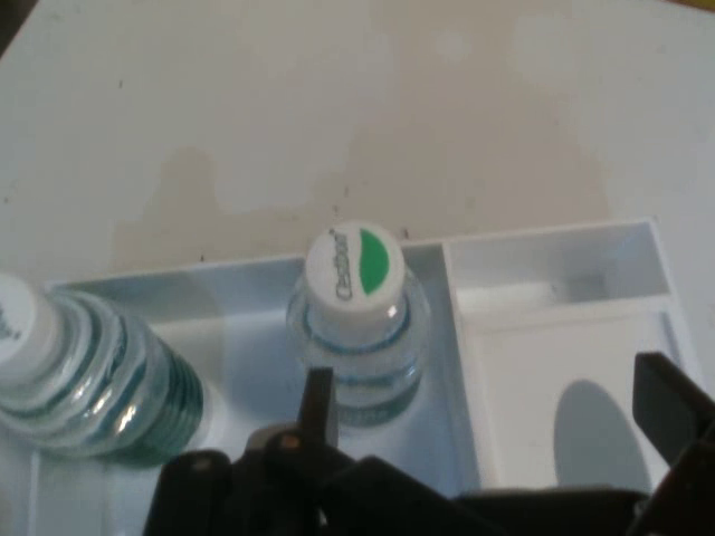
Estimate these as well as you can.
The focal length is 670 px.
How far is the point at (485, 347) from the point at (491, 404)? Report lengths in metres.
Roughly 0.027 m in a straight line.
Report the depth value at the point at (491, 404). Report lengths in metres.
0.312 m from the camera.
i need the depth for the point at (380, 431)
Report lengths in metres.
The point at (380, 431) sits about 0.375 m away.
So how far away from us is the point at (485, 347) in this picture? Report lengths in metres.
Approximately 0.322 m.
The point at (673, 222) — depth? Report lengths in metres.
It's about 0.425 m away.
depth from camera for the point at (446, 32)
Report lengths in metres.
About 0.484 m.
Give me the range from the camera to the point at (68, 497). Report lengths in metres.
The camera is 0.366 m from the point at (68, 497).
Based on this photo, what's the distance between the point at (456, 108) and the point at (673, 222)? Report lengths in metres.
Somewhere around 0.156 m.
